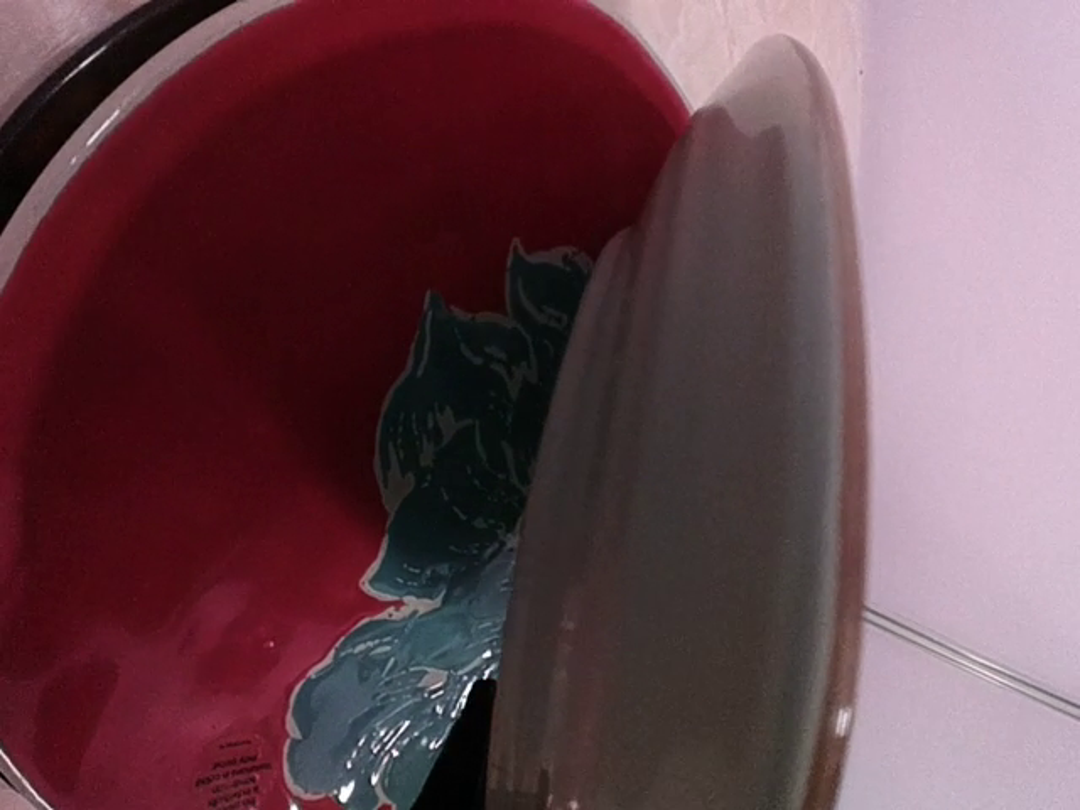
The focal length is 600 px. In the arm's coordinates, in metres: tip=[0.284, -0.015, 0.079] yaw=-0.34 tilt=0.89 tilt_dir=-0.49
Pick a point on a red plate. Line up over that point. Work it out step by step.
Red plate: at (220, 424)
Where the gripper would land: (366, 566)
Offset right in the image: about -0.018 m
Offset up in the image: about 0.046 m
Image right, in the arm's axes = (cos(yaw), sin(yaw)) = (cos(-0.34), sin(-0.34)) = (0.943, -0.333)
Image up, in the arm's axes = (-sin(yaw), cos(yaw)) = (0.333, 0.943)
Move = offset right * image right + offset up * image up = -0.018 * (0.943, -0.333) + 0.046 * (0.333, 0.943) = (-0.002, 0.049) m
Target = tip + move = (0.284, -0.015) + (-0.002, 0.049) = (0.282, 0.034) m
Distance to move = sqrt((-0.002)^2 + 0.049^2) = 0.049 m
Lined up before the move (within 0.02 m)? 0.049 >= 0.02, so no
